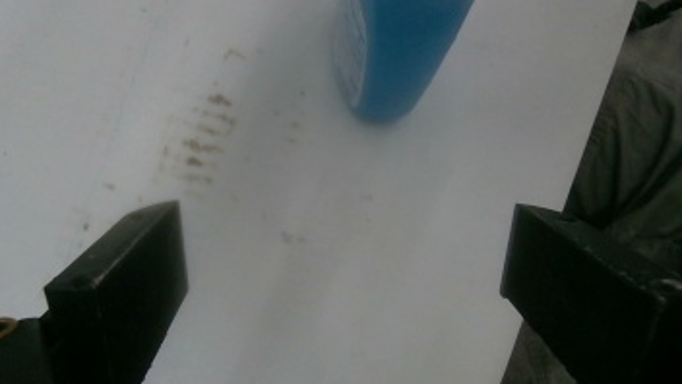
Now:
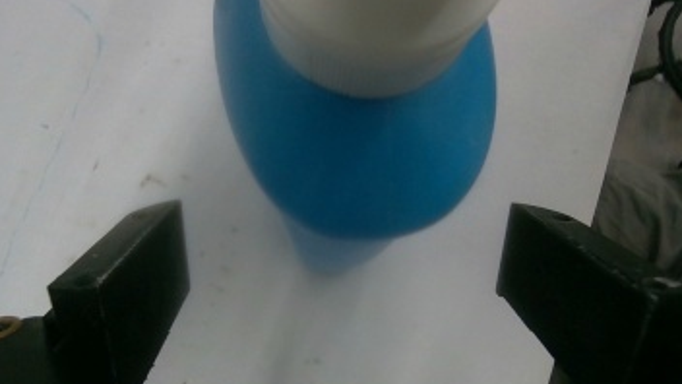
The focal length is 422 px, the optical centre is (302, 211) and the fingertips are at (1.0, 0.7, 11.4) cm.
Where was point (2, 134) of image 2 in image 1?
[109, 18]
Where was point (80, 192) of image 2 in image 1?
[175, 65]
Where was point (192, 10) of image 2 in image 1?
out of view
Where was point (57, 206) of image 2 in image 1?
[156, 76]
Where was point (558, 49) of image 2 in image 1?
out of view
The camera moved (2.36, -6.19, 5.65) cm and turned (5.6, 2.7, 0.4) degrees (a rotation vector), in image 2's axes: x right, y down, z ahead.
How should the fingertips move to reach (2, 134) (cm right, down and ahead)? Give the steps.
Match in image 1: (109, 18)
Lens distortion: small
Corrected for the turn = (109, 18) rotated by (-5.6, -2.7, -0.4) degrees = (91, 64)
Parallax in x = 91 - 2 = 89 px
Pixels from centre = 91 - 302 = -211 px
Depth = (focal length * move right - pixels from centre * move ahead) / parallax = (422 * 2.36 - (-211) * 5.65) / 89 = (995.92 - (-1192.15)) / 89 = 2188.07 / 89 = 24.6 cm
Right of the camera ~ -17.7 cm
Down from the camera ~ -4.5 cm
From the fingertips = (right, down, depth) - fingertips = (-17.7, -4.5, 24.6) - (1.0, 0.7, 11.4) = (-18.7, -5.2, 13.2) cm
Is that point where the fingertips would close? no
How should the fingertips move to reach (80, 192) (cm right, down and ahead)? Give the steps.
Match in image 1: (175, 65)
Lens distortion: small
Corrected for the turn = (175, 65) rotated by (-5.6, -2.7, -0.4) degrees = (156, 109)
Parallax in y = 109 - 192 = -83 px
Pixels from centre = 109 - 211 = -102 px
Depth = (focal length * move down - pixels from centre * move ahead) / parallax = (422 * (-6.19) - (-102) * 5.65) / (-83) = (-2612.18 - (-576.3)) / (-83) = -2035.88 / (-83) = 24.5 cm
Right of the camera = (x - centre x) * depth / focal length = (80 - 302) * 24.5 / 422 = -12.9 cm
Down from the camera = (y - centre y) * depth / focal length = (192 - 211) * 24.5 / 422 = -1.1 cm
From the fingertips = (right, down, depth) - fingertips = (-12.9, -1.1, 24.5) - (1.0, 0.7, 11.4) = (-13.9, -1.8, 13.1) cm
Is that point where the fingertips would close? no
